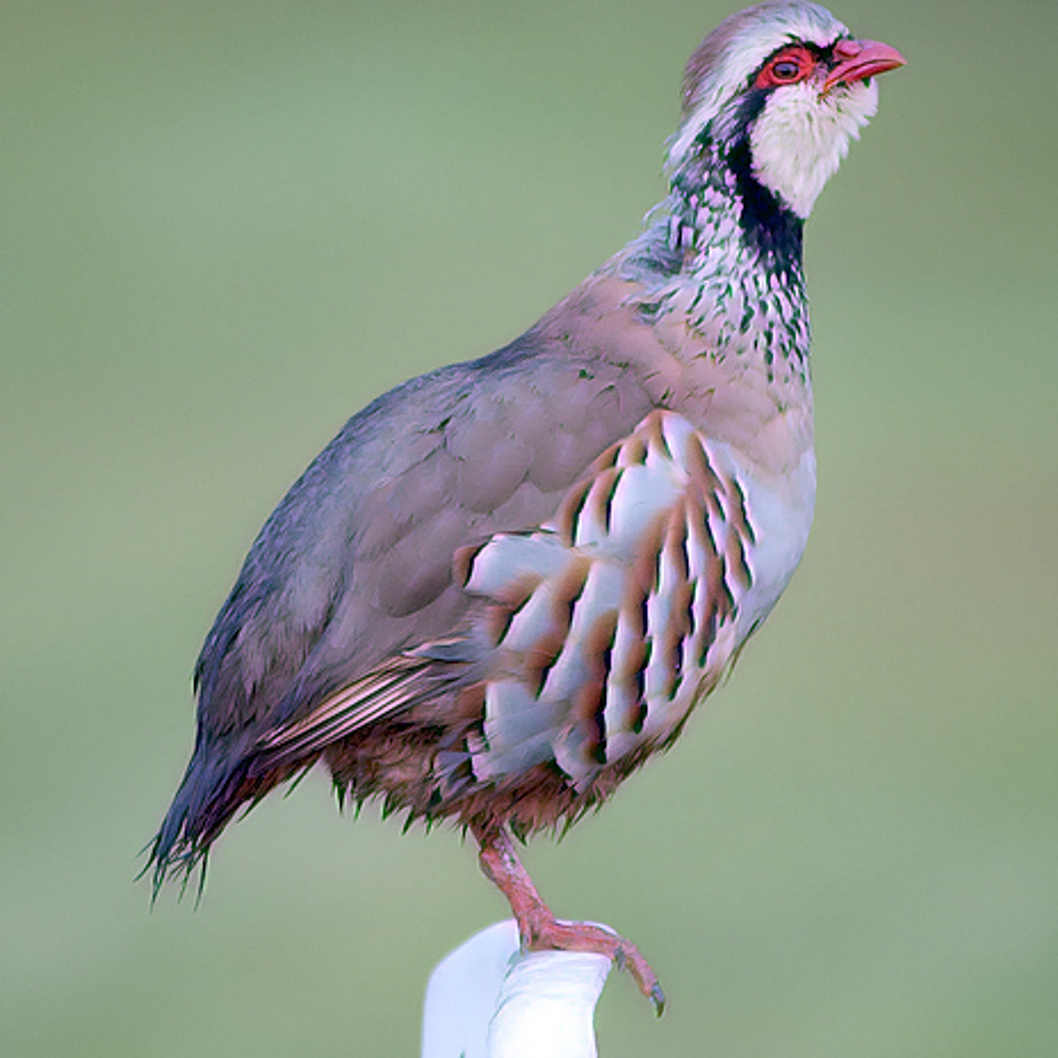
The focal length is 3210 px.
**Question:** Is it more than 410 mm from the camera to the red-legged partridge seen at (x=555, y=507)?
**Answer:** Yes.

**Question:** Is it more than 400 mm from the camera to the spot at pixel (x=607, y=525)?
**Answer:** Yes.

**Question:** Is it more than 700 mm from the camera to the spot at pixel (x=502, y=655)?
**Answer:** Yes.

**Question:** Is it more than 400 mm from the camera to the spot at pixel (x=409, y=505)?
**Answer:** Yes.

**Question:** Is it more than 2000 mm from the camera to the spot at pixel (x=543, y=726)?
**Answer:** No.

